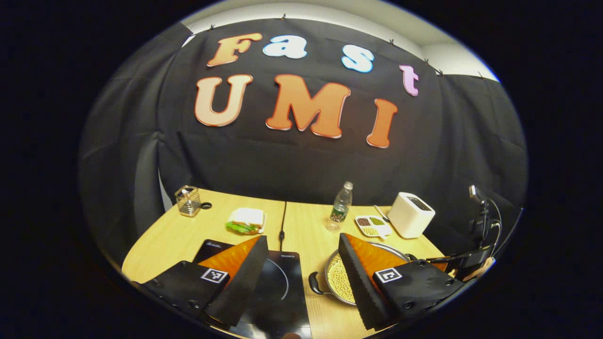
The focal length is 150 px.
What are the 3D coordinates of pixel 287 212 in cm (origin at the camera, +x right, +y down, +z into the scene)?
(-6.4, 21.4, 66.2)

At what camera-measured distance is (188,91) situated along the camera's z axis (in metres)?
0.57

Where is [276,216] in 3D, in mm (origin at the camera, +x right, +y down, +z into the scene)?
(-108, 221, 617)

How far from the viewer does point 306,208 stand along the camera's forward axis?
0.73 meters

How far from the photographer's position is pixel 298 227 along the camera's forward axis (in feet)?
1.87

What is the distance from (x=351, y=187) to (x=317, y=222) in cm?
24.0

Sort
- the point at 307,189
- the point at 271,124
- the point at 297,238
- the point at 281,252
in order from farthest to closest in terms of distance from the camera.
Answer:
1. the point at 307,189
2. the point at 271,124
3. the point at 297,238
4. the point at 281,252

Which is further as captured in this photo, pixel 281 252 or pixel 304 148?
pixel 304 148

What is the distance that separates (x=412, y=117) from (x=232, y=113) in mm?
1037

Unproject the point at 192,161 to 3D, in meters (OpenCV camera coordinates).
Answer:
(-0.640, -0.067, 0.719)

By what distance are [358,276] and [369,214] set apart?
2.493 feet

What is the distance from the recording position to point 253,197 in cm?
73.6

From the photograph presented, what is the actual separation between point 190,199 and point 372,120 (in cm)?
94.9

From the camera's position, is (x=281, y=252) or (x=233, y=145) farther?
(x=233, y=145)

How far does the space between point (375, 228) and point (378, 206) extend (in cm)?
28.9

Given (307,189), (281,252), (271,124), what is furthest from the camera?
(307,189)

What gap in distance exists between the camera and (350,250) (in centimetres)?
10.8

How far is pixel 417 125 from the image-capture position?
71.5 cm

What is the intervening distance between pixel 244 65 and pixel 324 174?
794 mm

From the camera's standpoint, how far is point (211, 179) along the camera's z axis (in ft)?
2.48

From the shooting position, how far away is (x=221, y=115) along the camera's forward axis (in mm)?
636

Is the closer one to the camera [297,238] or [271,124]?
[297,238]

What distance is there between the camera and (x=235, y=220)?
46.9 centimetres
